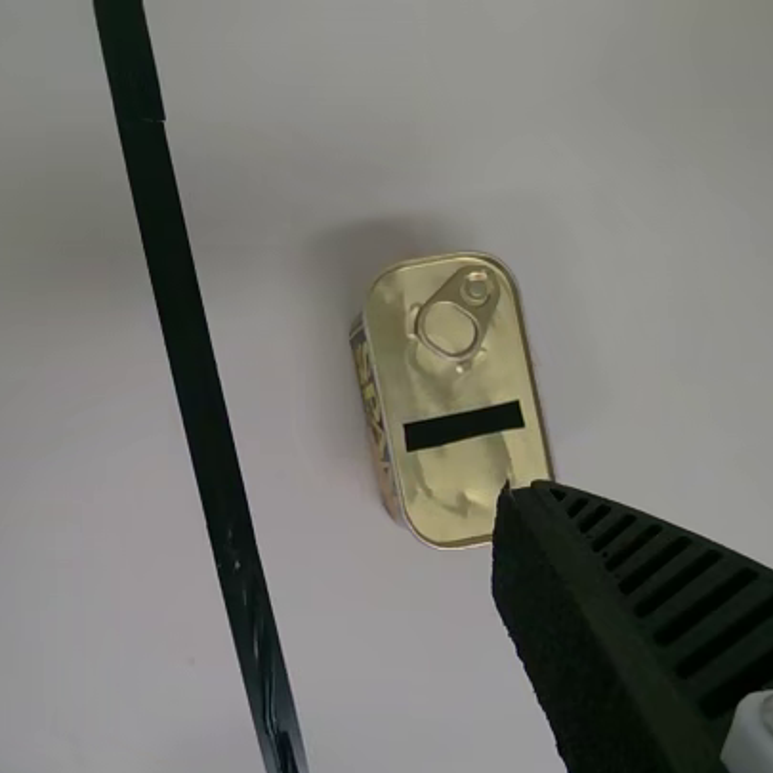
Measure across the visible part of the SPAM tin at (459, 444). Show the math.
True size: about 10.1 cm
Edges: (423, 259), (479, 545)
Apparent size = sqrt((479 - 423)^2 + (545 - 259)^2) = 291 px
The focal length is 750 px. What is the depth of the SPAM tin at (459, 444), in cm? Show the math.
Depth = focal length * true size / apparent size = 750 * 10.1 / 291 = 26.0 cm
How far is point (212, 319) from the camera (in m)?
0.303
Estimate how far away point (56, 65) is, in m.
0.300
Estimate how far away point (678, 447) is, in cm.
31.3
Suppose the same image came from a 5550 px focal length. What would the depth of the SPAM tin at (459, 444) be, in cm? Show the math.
Depth = focal length * true size / apparent size = 5550 * 10.1 / 291 = 192.6 cm
